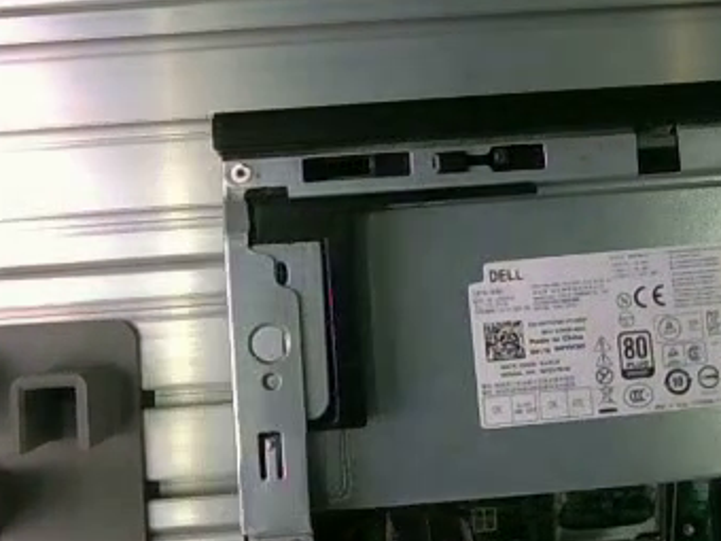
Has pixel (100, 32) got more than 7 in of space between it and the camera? yes
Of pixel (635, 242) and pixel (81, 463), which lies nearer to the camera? pixel (635, 242)
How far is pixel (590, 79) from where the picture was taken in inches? 14.9 in
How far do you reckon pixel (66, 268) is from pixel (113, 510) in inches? 4.2 in
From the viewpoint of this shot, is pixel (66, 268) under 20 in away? yes
